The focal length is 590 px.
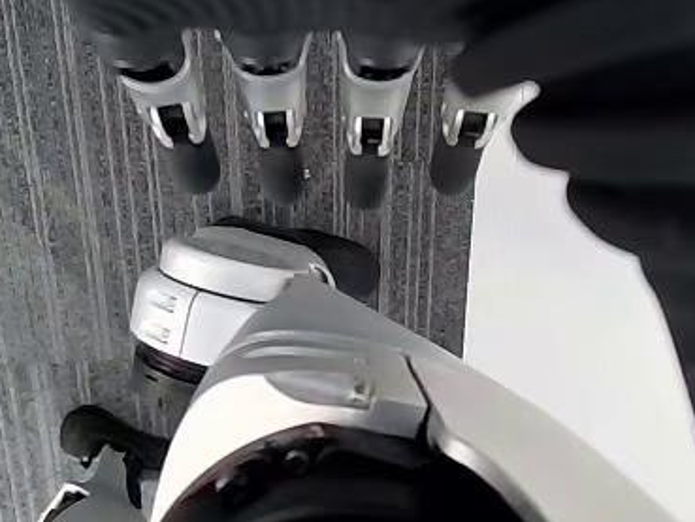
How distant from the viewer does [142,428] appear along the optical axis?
26.43 inches

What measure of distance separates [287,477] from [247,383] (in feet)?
0.100

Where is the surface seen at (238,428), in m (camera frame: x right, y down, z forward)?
(-0.021, 0.033, 0.112)

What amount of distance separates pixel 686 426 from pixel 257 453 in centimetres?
33.5

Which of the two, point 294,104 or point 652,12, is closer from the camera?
point 652,12

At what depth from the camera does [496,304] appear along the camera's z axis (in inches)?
24.59

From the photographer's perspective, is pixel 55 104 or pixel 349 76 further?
pixel 55 104

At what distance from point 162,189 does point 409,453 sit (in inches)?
22.87

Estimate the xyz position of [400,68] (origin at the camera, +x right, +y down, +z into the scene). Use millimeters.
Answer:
(12, -43, 140)

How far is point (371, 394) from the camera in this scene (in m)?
0.103

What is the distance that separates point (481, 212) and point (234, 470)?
0.603 m

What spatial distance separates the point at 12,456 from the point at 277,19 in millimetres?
737

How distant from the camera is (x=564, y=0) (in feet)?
0.179

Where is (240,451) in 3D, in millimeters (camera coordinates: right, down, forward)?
(-20, 35, 105)

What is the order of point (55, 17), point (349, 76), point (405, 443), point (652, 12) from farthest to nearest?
point (55, 17)
point (349, 76)
point (405, 443)
point (652, 12)

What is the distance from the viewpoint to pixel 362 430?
0.325ft

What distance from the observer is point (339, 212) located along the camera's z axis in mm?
658

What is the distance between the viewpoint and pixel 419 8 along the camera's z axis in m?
0.067

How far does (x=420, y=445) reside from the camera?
0.095 m

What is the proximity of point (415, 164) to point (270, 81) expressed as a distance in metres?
0.505

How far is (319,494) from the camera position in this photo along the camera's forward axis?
89 mm

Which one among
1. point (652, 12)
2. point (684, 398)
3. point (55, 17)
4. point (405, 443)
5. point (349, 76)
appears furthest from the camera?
point (55, 17)

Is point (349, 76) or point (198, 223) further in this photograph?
point (198, 223)
